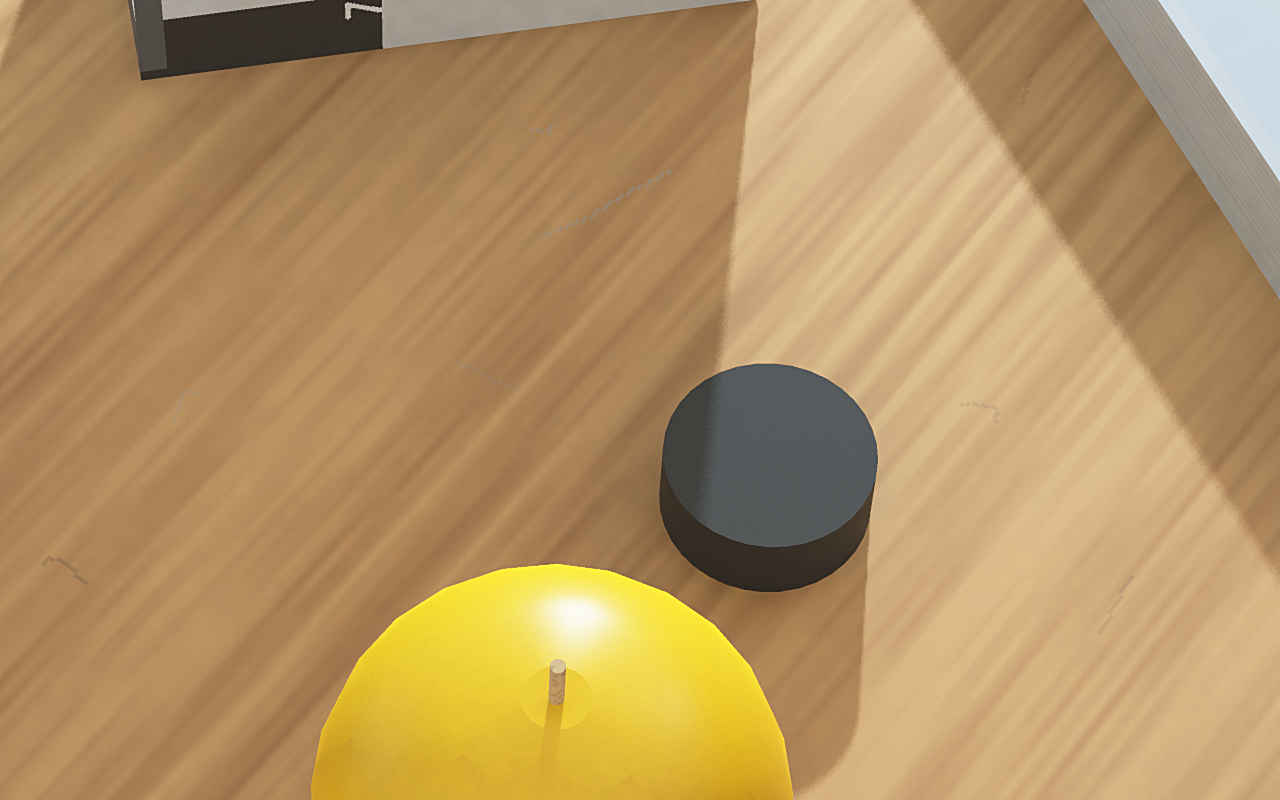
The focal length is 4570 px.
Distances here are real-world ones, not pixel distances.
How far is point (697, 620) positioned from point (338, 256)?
0.137 metres

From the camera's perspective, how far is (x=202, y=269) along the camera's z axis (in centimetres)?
82.9

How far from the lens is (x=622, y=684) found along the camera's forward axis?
0.707 meters

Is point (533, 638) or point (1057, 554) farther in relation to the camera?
point (1057, 554)

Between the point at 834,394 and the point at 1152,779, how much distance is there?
0.087 m

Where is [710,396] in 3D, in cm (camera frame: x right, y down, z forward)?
(1.2, -0.1, 80.0)

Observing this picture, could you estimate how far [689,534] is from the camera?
0.793m

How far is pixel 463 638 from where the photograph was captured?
0.713 meters

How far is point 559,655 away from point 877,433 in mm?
125

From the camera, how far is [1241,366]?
0.826 meters

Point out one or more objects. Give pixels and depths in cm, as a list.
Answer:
- cap [767,477]: 79.1 cm

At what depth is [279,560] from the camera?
2.616 feet

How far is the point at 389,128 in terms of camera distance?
0.848m

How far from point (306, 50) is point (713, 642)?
180 mm

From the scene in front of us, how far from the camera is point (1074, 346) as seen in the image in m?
0.827

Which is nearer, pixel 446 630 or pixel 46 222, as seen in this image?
pixel 446 630

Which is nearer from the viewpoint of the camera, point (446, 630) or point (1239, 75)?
point (446, 630)

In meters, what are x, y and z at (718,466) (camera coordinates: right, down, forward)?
(0.014, 0.012, 0.792)
